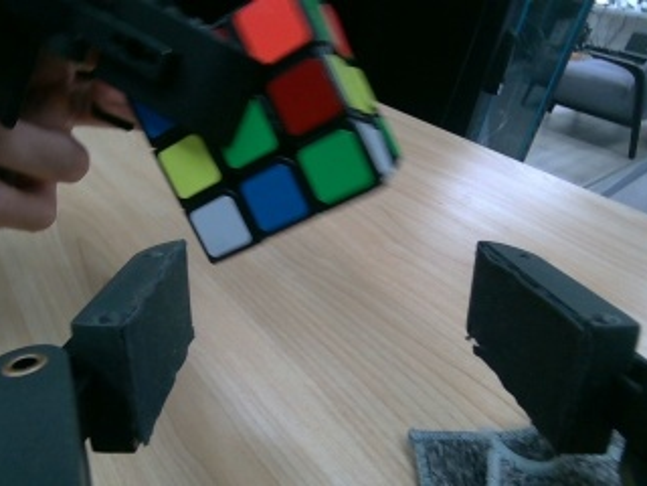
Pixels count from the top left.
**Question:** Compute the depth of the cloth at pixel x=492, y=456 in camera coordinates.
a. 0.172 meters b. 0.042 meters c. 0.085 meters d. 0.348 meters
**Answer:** a. 0.172 meters

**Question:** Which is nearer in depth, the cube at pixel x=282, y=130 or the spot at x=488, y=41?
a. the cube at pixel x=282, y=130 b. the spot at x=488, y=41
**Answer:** a. the cube at pixel x=282, y=130

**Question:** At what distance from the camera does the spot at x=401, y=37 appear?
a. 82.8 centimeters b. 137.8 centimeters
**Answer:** b. 137.8 centimeters

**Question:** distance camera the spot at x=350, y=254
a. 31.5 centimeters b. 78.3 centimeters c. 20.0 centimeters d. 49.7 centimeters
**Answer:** a. 31.5 centimeters

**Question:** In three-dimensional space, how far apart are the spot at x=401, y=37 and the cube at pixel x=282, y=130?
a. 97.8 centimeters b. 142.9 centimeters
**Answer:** b. 142.9 centimeters

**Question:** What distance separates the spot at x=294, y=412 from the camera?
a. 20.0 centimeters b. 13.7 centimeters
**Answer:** a. 20.0 centimeters

